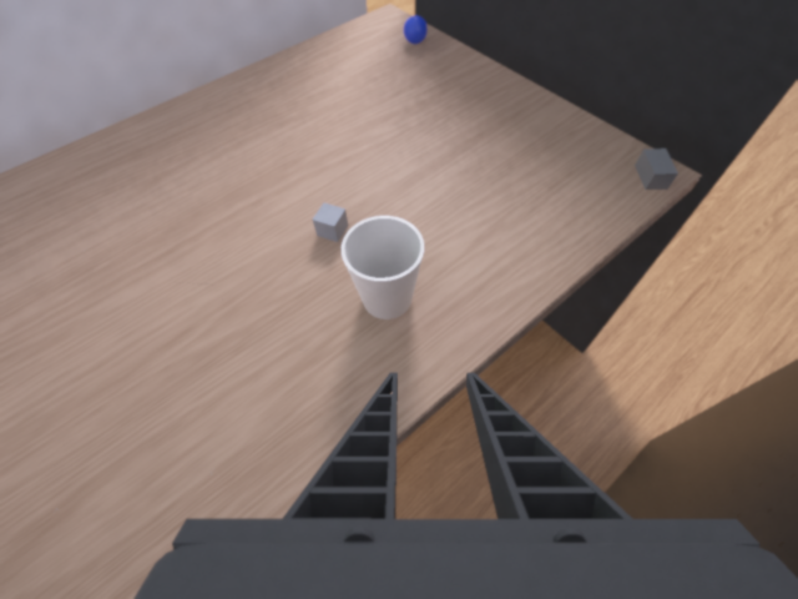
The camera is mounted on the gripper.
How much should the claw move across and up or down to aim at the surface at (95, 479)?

293mm left / 213mm down

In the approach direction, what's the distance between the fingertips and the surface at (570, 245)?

396mm

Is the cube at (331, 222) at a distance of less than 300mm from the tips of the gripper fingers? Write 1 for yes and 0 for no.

0

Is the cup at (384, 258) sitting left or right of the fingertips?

Left

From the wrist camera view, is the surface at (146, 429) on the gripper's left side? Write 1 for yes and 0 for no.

1

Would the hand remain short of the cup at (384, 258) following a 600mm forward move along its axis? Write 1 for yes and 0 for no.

0

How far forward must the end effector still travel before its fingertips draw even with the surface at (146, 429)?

231mm

